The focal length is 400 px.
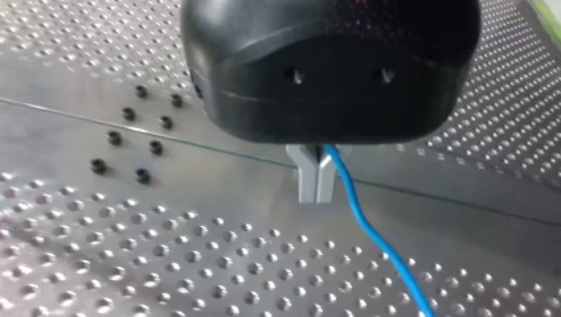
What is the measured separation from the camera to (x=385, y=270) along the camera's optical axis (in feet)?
0.93

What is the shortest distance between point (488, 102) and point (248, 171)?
319 millimetres

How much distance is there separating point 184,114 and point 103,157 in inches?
3.08

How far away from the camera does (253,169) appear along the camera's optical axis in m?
0.32

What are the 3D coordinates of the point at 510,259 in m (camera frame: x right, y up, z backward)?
(0.176, -0.072, -0.314)

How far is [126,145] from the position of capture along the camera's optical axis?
0.31m

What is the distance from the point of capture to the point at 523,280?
303 millimetres

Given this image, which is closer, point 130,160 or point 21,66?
point 130,160

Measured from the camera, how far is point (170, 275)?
0.24 metres

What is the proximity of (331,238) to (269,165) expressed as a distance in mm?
79

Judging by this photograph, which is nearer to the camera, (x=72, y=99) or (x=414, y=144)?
(x=72, y=99)

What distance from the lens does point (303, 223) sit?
0.29 meters

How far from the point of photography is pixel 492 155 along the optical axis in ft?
1.32

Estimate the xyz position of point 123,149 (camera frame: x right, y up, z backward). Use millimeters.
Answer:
(-121, 13, -304)

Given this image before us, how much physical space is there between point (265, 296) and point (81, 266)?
0.11 m

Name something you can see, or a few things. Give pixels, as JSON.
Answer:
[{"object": "thin blue cable", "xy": [377, 241]}]

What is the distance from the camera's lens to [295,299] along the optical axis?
253mm

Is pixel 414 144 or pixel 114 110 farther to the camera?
pixel 414 144
